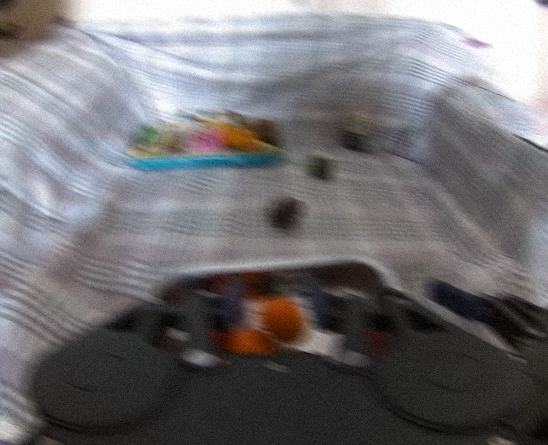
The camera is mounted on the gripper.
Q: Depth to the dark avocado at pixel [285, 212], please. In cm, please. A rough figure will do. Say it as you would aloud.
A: Thirty-two centimetres.
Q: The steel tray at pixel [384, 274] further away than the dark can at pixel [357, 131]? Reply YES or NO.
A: NO.
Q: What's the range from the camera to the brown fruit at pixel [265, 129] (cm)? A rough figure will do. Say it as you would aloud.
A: Forty-eight centimetres.
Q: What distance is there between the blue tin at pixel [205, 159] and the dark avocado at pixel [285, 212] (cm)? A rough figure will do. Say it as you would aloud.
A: Twenty-one centimetres.
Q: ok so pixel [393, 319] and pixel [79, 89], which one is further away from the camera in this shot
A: Pixel [79, 89].
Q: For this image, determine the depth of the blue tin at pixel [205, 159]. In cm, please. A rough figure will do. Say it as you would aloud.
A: Forty-four centimetres.
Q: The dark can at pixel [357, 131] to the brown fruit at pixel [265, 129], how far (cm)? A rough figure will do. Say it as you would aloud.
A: Twenty-four centimetres.
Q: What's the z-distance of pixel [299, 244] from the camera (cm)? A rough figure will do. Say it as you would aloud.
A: Thirty-one centimetres.
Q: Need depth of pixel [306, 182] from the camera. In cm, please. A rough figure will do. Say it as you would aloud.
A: Forty-three centimetres.
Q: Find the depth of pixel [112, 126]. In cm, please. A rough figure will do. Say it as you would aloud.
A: Forty-four centimetres.
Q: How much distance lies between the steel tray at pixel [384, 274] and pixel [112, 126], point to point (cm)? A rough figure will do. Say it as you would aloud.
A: Fifty-seven centimetres.
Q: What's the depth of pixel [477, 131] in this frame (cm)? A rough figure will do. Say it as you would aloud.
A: Thirty-five centimetres.
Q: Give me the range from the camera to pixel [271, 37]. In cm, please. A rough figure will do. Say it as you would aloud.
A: Forty-nine centimetres.
